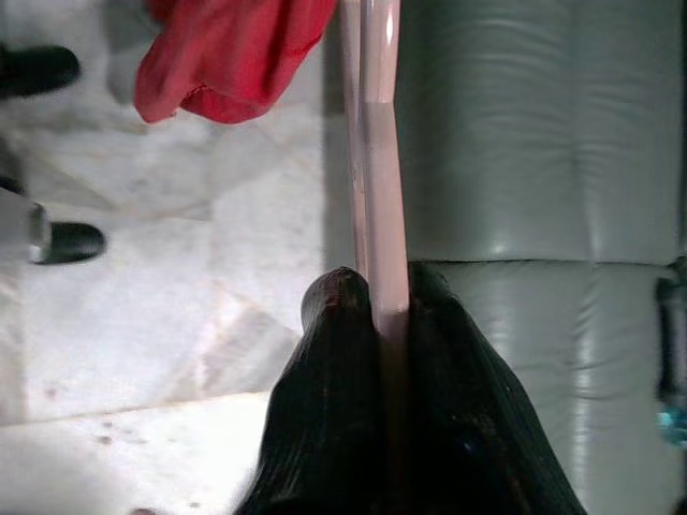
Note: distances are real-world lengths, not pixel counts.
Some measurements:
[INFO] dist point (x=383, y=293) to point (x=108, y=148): 759 millimeters
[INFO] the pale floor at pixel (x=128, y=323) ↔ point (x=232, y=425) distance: 258 millimeters
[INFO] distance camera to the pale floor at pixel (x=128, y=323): 704 millimeters
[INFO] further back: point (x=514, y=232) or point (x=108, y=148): Point (x=108, y=148)
